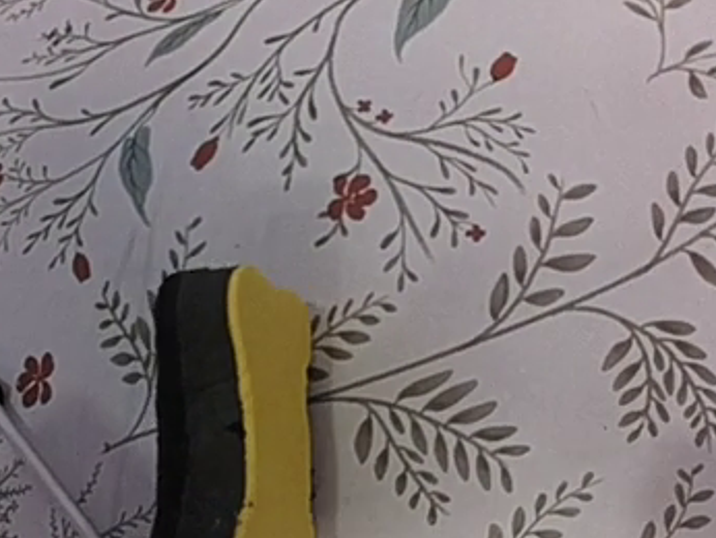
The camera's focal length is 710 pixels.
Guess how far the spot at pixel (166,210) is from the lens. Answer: 19.2 centimeters
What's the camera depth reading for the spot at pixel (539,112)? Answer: 16.4 centimeters
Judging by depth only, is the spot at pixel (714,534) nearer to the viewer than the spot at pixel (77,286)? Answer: Yep
